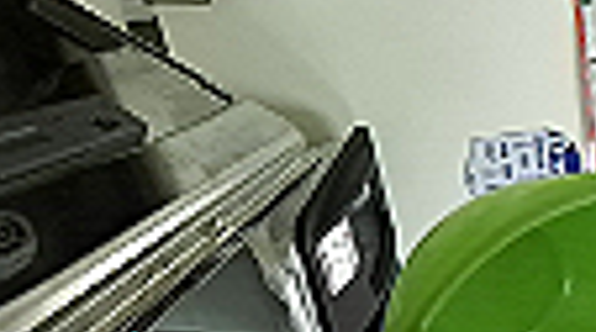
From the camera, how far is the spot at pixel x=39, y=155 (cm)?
44.7 centimetres
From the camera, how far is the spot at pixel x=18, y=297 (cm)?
31.0 centimetres
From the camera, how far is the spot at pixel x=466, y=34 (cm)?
120.2 centimetres
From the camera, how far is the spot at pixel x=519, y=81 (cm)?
118.0 centimetres
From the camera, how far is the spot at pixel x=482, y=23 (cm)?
118.2 centimetres
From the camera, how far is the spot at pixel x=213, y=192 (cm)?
51.7 centimetres
